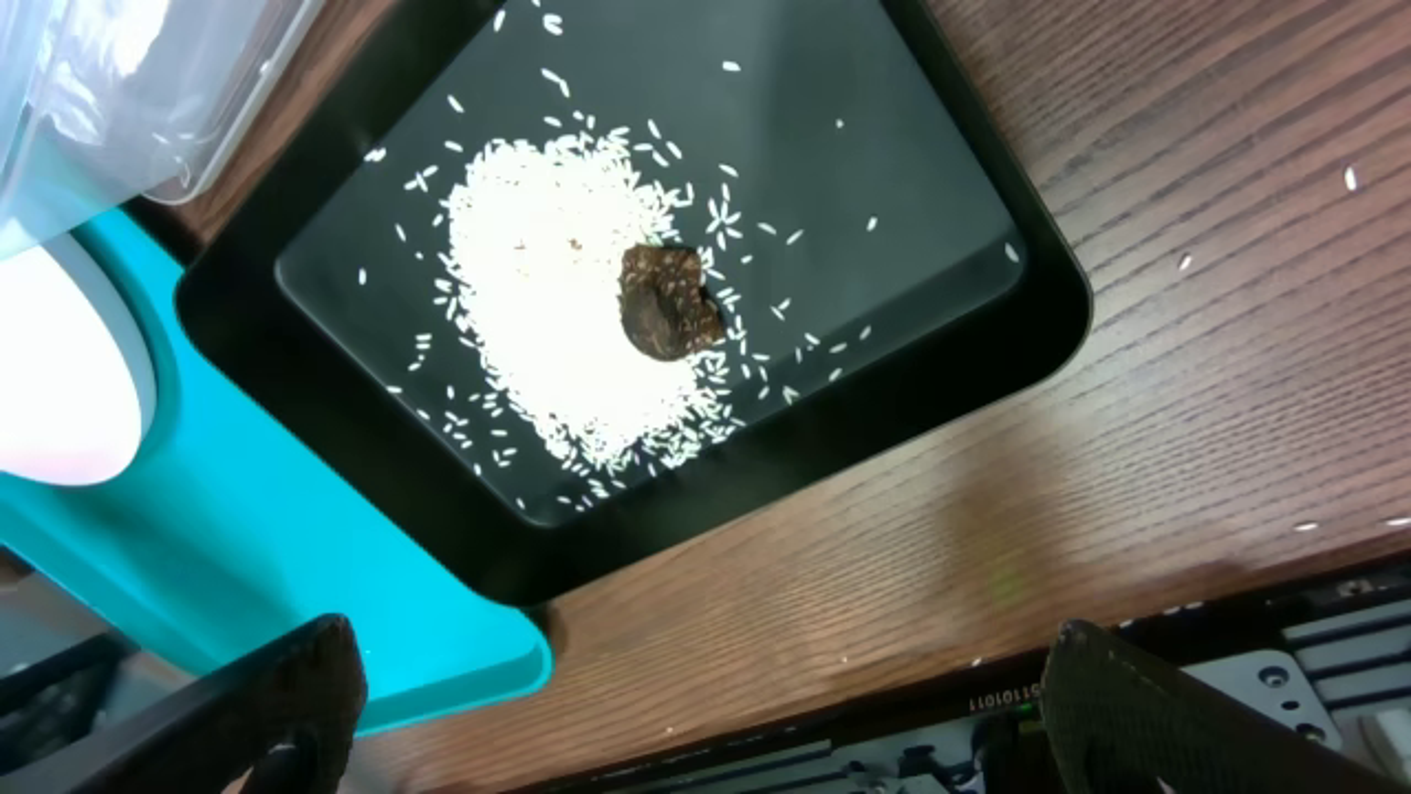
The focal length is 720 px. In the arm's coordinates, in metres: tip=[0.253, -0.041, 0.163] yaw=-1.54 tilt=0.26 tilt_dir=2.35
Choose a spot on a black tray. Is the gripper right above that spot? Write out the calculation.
Black tray: at (966, 301)
Spot straight below the gripper: (803, 209)
Gap right in the image ≈ 0.057 m
Gap up in the image ≈ -0.027 m
Image right, in the arm's axes = (cos(yaw), sin(yaw)) = (cos(-1.54), sin(-1.54)) = (0.031, -1.000)
Image up, in the arm's axes = (-sin(yaw), cos(yaw)) = (1.000, 0.031)
Move = gap right * image right + gap up * image up = 0.057 * (0.031, -1.000) + (-0.027) * (1.000, 0.031) = (-0.025, -0.058) m
Goal = tip + move = (0.253, -0.041) + (-0.025, -0.058) = (0.228, -0.099) m
Distance to move = sqrt((-0.025)^2 + (-0.058)^2) = 0.063 m
Lined up (within 0.02 m)? 0.063 >= 0.02, so no
